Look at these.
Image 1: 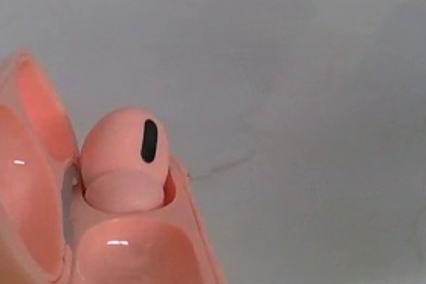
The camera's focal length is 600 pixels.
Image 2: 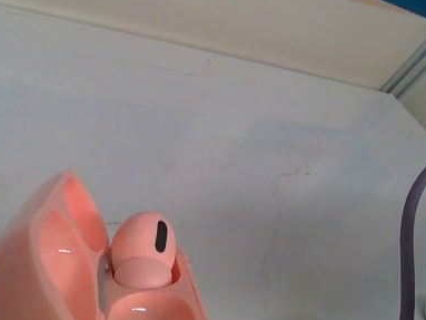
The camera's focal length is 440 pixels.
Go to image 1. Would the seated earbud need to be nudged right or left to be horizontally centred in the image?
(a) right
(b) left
(a) right
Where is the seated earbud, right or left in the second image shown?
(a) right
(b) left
(b) left
